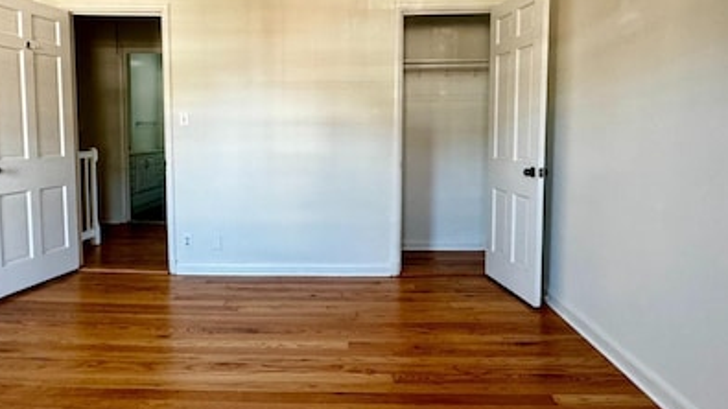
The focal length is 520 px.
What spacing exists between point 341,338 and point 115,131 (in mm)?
4297

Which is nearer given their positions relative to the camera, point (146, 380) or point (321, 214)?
point (146, 380)

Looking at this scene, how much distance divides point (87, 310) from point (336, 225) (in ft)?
6.02

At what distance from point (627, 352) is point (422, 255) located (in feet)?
7.94

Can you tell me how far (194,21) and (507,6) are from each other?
2.33m

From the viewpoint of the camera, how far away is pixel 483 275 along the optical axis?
4.25 meters

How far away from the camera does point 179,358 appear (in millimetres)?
2700

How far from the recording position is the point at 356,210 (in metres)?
4.15

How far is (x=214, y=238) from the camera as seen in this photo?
4159mm

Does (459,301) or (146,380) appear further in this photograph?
(459,301)

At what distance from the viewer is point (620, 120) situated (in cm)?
260

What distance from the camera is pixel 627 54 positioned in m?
2.50

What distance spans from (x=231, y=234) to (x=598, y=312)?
104 inches

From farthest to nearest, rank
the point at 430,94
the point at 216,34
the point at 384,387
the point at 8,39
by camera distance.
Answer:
the point at 430,94
the point at 216,34
the point at 8,39
the point at 384,387

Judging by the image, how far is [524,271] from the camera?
358 centimetres

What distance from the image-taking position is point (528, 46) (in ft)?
11.0

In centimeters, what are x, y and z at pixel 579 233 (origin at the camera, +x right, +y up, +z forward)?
(124, -16, 312)

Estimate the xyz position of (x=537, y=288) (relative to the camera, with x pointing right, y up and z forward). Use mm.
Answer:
(1102, -528, 3460)

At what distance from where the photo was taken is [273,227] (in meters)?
4.16

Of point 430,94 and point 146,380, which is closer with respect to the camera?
point 146,380

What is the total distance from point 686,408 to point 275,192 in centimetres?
291

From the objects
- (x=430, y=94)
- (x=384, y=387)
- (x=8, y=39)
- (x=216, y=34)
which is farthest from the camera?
(x=430, y=94)

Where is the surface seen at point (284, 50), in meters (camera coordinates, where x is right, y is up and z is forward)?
(-0.62, 1.20, 3.94)
